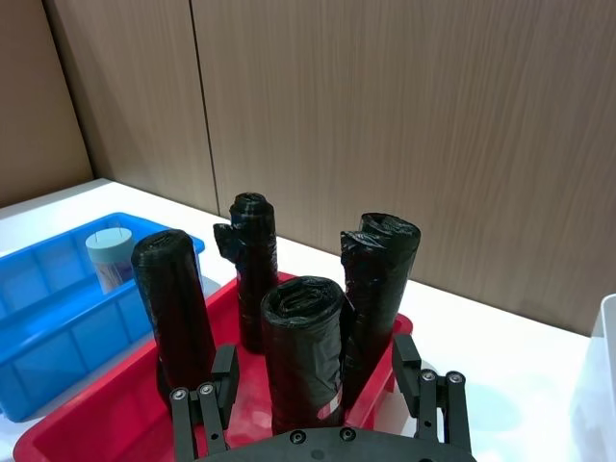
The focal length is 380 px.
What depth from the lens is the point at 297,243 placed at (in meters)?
0.60

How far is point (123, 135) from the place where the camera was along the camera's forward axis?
2.504ft

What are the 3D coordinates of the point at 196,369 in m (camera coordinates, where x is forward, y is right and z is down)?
(0.289, -0.084, 0.106)

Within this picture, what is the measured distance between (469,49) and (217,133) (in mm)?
390

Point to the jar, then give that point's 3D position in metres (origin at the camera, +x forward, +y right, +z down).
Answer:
(110,254), at (0.422, -0.220, 0.026)

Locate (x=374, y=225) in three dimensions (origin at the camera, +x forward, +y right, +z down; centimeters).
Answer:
(27.7, 5.0, -0.4)

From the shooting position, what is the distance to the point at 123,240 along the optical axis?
432 mm

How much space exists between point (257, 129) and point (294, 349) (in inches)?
16.75

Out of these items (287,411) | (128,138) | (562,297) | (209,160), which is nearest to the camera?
(287,411)

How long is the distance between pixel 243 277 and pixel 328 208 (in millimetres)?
226

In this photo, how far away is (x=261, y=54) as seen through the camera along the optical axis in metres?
0.50

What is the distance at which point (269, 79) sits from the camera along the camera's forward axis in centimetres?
51.2

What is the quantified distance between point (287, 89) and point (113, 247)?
0.29 metres

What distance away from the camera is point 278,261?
554 millimetres

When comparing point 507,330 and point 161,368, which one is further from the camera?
point 507,330

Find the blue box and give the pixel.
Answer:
(48, 322)

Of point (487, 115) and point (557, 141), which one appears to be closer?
point (557, 141)

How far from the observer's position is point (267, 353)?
21.1 centimetres

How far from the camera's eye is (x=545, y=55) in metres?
0.33
